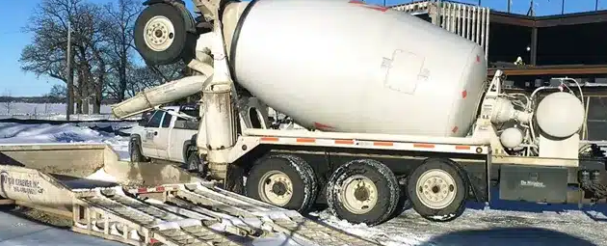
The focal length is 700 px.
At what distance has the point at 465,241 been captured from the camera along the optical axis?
32.2 feet

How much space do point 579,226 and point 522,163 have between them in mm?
1816

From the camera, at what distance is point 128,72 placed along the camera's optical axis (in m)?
59.9

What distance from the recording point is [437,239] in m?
9.81

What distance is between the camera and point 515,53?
4102cm

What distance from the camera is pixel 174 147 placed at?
688 inches

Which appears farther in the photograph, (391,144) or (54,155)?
(54,155)

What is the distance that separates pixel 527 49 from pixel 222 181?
101 ft

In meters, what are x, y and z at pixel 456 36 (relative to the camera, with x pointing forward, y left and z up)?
(11.11, -2.38, 1.35)

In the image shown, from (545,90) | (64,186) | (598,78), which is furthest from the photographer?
(598,78)

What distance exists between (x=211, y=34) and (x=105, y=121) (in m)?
31.8

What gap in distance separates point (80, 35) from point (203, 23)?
48.5m

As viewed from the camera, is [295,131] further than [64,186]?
Yes

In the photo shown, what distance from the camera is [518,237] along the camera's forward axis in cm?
1035

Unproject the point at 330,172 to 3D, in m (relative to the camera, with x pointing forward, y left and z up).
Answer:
(11.62, -0.45, -0.81)

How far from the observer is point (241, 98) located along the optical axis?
39.2 feet

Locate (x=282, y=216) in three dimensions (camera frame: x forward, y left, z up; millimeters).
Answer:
(9551, 283, -1271)

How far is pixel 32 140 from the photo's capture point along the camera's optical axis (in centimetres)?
2618

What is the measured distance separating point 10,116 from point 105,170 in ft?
141

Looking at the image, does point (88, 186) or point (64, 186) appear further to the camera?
point (88, 186)

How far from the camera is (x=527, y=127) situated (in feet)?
35.9

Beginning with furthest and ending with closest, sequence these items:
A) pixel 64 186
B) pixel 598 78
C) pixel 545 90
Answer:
pixel 598 78 > pixel 545 90 > pixel 64 186

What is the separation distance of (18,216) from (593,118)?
28.5 ft
